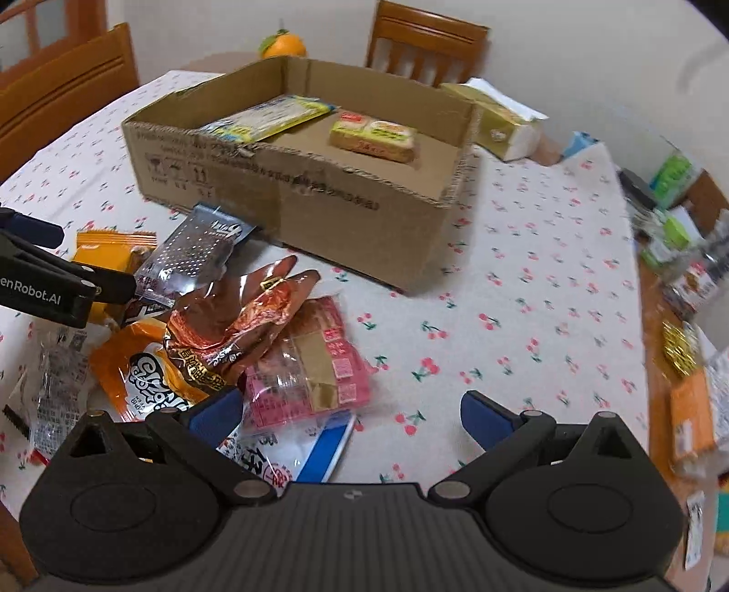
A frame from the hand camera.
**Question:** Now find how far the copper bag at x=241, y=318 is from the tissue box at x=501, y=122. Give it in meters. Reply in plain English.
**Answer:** Roughly 0.388 metres.

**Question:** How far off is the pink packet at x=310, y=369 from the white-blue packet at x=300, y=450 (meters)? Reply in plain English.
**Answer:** 0.040 metres

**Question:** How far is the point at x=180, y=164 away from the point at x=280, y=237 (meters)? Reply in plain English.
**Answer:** Roughly 0.094 metres in a straight line.

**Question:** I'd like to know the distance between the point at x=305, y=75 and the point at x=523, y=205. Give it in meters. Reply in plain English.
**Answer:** Straight line: 0.303 metres.

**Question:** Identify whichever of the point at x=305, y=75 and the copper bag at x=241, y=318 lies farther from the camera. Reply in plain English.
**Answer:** Probably the point at x=305, y=75.

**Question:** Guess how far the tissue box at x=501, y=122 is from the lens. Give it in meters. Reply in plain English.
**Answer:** Roughly 0.348 metres.

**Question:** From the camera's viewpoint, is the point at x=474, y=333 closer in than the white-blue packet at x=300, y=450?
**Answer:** no

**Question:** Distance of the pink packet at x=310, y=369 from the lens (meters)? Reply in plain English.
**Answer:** Maybe 0.157 metres.

